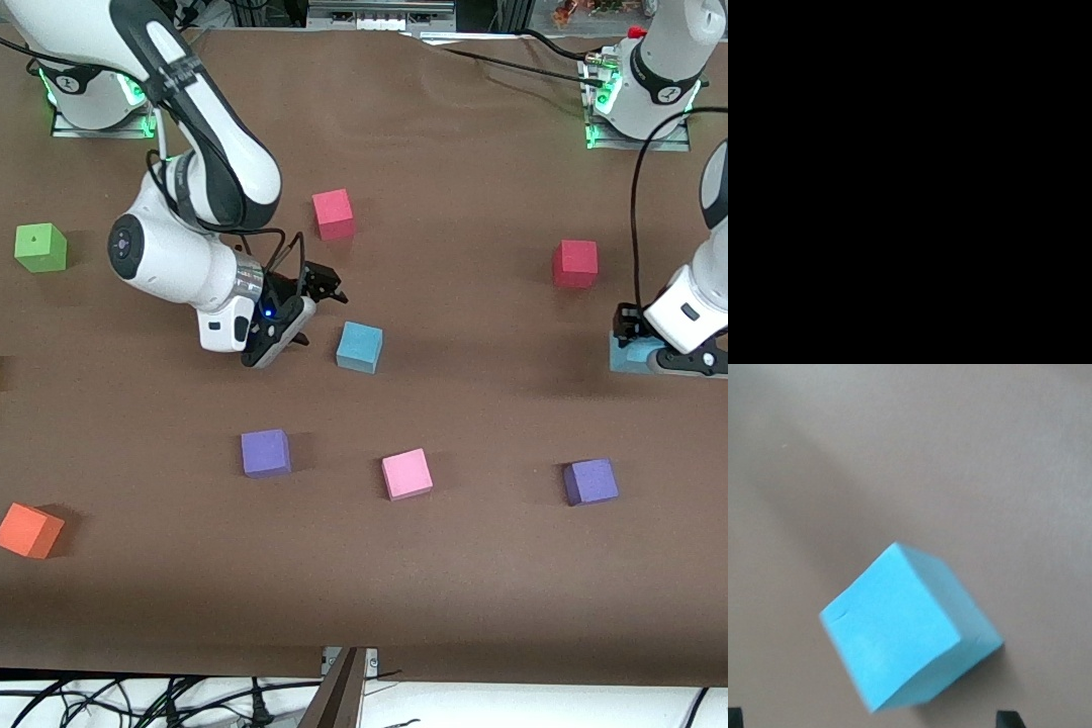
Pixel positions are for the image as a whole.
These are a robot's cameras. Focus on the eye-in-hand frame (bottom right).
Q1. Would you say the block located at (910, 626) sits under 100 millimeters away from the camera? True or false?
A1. false

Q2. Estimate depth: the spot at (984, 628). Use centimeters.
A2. 23.4 centimeters

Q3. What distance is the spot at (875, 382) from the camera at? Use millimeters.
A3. 334 millimeters

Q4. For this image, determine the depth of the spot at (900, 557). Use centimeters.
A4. 21.8 centimeters

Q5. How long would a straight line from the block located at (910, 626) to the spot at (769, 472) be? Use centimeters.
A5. 23.2 centimeters

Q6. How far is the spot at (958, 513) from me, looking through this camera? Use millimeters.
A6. 275 millimeters

